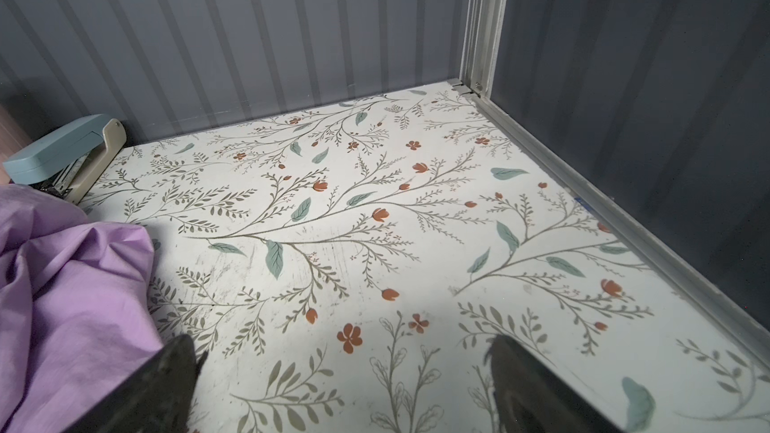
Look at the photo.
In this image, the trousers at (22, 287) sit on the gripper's left.
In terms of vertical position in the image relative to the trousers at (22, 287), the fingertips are further down.
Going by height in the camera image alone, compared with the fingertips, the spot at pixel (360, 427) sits lower.
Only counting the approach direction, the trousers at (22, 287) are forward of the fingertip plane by 0.096 meters.
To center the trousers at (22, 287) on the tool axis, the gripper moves 0.234 meters to the left and 0.073 meters down.
